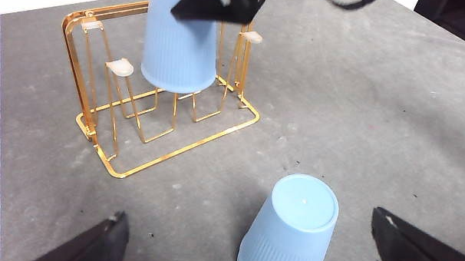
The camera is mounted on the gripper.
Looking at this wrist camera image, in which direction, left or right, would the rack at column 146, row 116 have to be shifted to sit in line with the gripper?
right
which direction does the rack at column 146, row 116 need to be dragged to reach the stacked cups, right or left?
right
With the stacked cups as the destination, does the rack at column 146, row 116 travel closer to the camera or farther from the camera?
closer
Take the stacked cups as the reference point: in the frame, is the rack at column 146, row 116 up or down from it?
up
